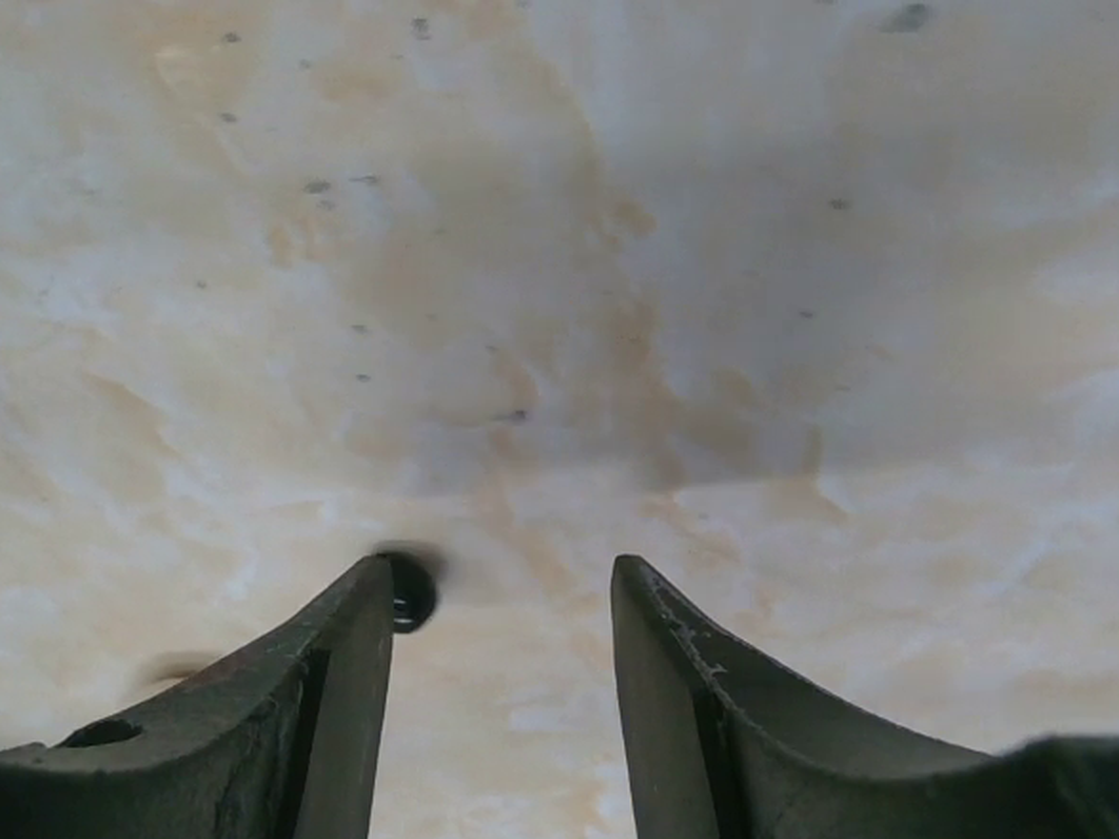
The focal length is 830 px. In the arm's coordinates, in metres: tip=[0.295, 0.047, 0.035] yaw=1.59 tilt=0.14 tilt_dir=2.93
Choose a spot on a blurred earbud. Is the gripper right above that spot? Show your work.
Blurred earbud: at (412, 588)
Spot straight below the gripper: (500, 494)
Error right in the image: about -0.018 m
Error up in the image: about -0.022 m
Image right, in the arm's axes = (cos(yaw), sin(yaw)) = (cos(1.59), sin(1.59)) = (-0.019, 1.000)
Image up, in the arm's axes = (-sin(yaw), cos(yaw)) = (-1.000, -0.019)
Move = error right * image right + error up * image up = -0.018 * (-0.019, 1.000) + (-0.022) * (-1.000, -0.019) = (0.022, -0.018) m
Target = tip + move = (0.295, 0.047) + (0.022, -0.018) = (0.317, 0.029) m
Length of the move = sqrt(0.022^2 + (-0.018)^2) = 0.028 m
Lined up (within 0.02 m)? 0.028 >= 0.02, so no
